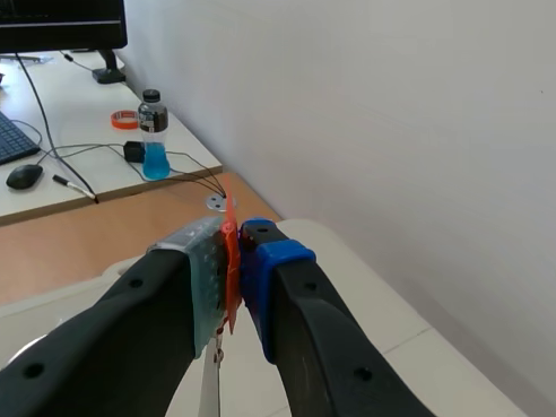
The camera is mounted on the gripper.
Q: What's the camera depth reading for the bottle at column 150, row 138? [centimetres] No need to be exact. Return JSON.
A: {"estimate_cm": 109}
Q: Estimate, in the real 3D scene, the distance from the desk at column 25, row 210 to the monitor at column 14, row 2. [centimetres] No need to be exact. Return JSON.
A: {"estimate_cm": 62}
Q: camera-to-monitor at column 14, row 2 minus camera-to-point at column 315, row 34? [centimetres] No need to be exact. Return JSON.
A: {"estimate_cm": 39}
Q: Which one's nearer, the point at column 88, row 175 or the point at column 309, row 81? Return JSON.
A: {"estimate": "point at column 309, row 81"}
Q: How far is the point at column 46, row 366 from where the picture was taken? [centimetres] No need to be exact. Return JSON.
A: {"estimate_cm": 6}
Q: Range to the desk at column 25, row 210? [centimetres] No need to be exact. Return JSON.
A: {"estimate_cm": 99}
